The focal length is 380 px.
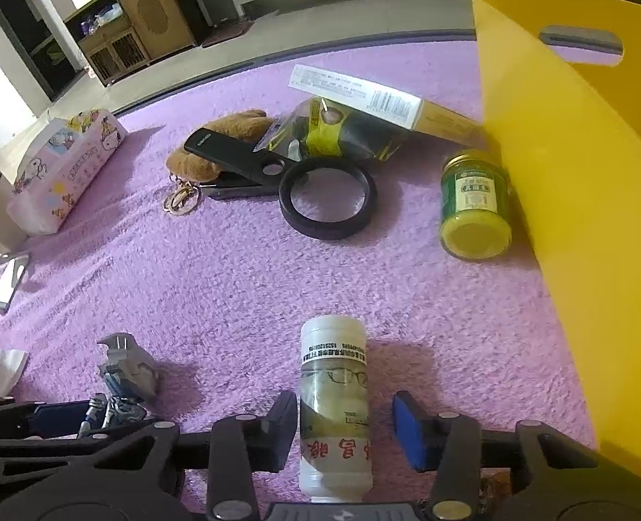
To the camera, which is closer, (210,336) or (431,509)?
(431,509)

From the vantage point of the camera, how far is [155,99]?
47.0cm

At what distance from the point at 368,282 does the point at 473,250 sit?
0.191 ft

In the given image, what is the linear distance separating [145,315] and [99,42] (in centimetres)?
253.1

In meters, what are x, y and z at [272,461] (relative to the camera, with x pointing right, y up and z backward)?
(-0.014, -0.053, -0.089)

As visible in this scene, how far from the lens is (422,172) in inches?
9.39

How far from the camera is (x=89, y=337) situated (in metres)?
0.24

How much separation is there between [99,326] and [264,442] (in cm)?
21.2

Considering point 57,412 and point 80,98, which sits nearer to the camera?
point 57,412

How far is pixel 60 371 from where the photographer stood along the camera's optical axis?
0.23m

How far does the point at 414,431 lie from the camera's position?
0.310 ft

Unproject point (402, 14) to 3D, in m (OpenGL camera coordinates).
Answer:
(0.354, 1.173, -1.454)

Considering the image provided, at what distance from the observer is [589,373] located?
0.12 meters

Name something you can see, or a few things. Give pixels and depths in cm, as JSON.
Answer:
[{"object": "yellow bin", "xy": [618, 239], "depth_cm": 9.1}]

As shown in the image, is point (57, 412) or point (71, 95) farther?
point (71, 95)

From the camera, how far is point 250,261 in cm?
23.0

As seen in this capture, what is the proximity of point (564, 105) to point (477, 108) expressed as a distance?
0.604 ft

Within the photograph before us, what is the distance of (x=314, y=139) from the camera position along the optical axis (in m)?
0.24
